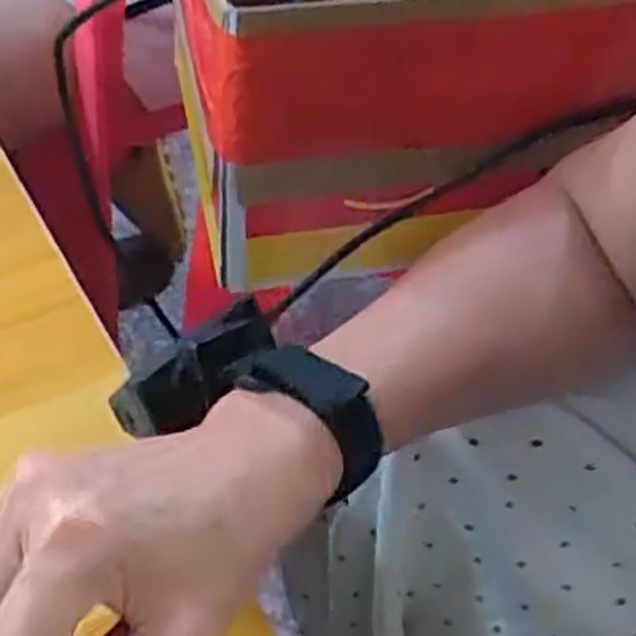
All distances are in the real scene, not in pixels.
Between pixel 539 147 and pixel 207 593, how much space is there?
28.8 cm

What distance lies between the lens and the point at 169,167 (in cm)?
108.5

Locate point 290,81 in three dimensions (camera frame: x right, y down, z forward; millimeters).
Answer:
(-12, -105, 412)

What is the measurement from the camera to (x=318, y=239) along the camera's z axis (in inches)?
19.51

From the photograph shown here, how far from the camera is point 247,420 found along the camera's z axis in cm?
32.2

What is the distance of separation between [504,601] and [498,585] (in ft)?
0.041

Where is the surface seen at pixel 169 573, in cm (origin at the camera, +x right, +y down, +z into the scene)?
(-4.3, 7.3, 27.5)

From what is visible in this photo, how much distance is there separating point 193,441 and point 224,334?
0.055 metres

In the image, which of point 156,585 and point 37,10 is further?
point 37,10

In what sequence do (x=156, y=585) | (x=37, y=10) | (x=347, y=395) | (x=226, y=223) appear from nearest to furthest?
(x=156, y=585), (x=347, y=395), (x=226, y=223), (x=37, y=10)

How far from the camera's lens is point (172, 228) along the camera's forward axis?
1.172m

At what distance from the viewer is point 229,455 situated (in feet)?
1.008

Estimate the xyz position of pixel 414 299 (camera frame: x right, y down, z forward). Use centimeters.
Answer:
(3.9, -0.8, 38.8)

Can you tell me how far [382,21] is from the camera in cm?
39.8

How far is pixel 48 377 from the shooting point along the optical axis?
0.424 meters

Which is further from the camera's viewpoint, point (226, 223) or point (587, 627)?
point (587, 627)

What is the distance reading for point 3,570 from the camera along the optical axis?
27.0 cm

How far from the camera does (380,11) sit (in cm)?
39.4

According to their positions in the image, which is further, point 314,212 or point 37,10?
point 37,10

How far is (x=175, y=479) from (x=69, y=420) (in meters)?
0.136

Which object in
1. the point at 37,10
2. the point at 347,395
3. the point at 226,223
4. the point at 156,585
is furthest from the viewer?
the point at 37,10

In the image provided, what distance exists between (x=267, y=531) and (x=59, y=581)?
6.8 centimetres

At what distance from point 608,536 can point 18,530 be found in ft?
1.034
